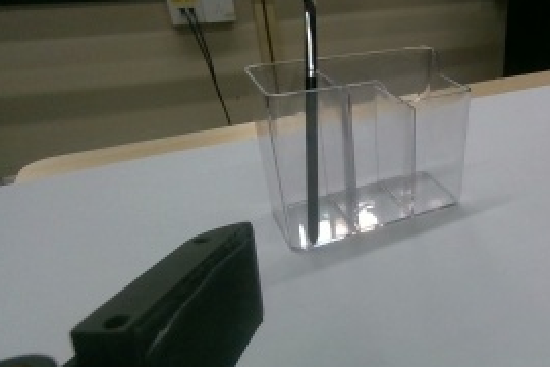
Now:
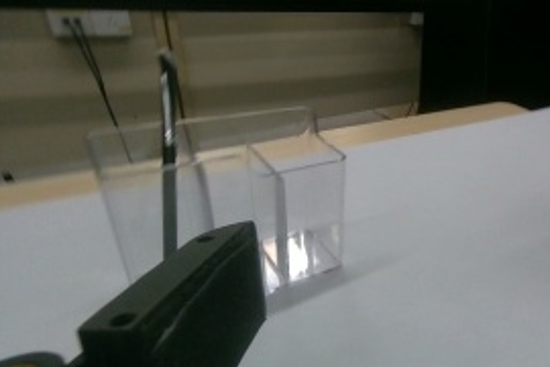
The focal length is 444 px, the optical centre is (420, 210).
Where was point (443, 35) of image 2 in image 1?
[529, 3]
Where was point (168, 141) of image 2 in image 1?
[310, 73]
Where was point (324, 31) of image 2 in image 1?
[408, 8]
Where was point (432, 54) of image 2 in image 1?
[518, 23]
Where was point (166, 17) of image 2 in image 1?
[264, 2]
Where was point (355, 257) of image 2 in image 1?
[470, 196]
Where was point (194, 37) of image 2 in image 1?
[289, 20]
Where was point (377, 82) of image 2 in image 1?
[460, 58]
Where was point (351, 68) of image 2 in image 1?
[434, 44]
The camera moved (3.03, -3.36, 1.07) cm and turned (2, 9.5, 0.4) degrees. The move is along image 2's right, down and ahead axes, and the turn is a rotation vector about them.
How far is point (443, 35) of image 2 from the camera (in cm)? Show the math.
Match in image 1: (529, 3)
Lens distortion: small
Corrected for the turn = (529, 3) rotated by (-2, -9.5, -0.4) degrees = (451, 26)
Shift in y = 26 - 35 = -9 px, too small to triangulate
Depth by eye ≈ 144.4 cm
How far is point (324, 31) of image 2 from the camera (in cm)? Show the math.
Match in image 1: (408, 8)
Lens distortion: small
Corrected for the turn = (408, 8) rotated by (-2, -9.5, -0.4) degrees = (333, 23)
Shift in x = 333 - 324 = 9 px, too small to triangulate
Depth by eye ≈ 161.4 cm
